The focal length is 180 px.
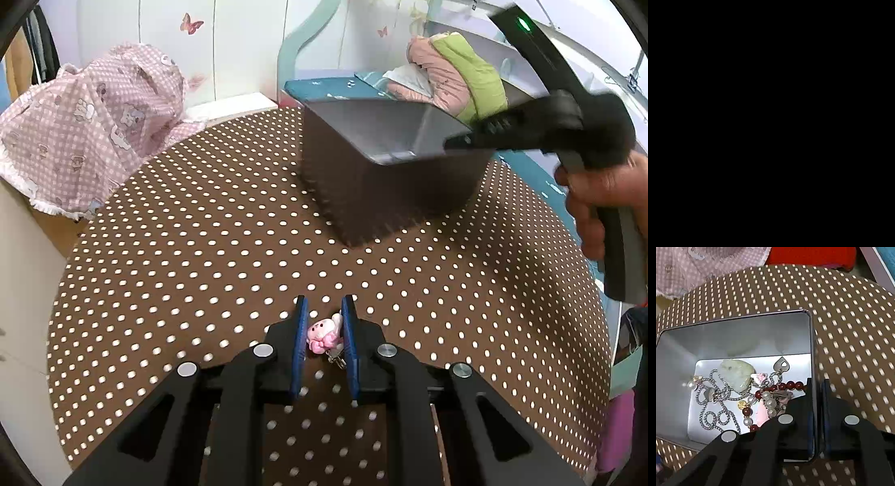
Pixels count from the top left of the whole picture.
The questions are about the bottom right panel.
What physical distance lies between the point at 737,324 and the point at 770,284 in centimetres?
12.1

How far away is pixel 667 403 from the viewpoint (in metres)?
0.162

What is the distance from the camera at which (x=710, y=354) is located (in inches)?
7.43

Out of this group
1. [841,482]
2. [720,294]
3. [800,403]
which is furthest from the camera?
[720,294]

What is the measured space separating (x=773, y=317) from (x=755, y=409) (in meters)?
0.086

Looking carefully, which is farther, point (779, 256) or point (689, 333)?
point (779, 256)

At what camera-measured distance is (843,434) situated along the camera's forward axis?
0.070 meters

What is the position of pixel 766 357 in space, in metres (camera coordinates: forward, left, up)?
(0.183, 0.009, 0.009)

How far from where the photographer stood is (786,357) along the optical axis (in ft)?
0.581

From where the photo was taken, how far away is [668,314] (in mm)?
275

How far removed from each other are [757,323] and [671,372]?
4.35 inches

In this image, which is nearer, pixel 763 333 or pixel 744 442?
pixel 744 442

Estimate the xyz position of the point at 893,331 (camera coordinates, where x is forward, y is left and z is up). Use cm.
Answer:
(15.8, -12.1, 3.4)

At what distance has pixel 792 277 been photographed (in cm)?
22.5

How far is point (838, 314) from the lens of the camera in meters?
0.184

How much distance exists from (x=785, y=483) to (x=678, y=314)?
279 mm

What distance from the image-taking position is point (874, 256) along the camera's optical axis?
645 millimetres
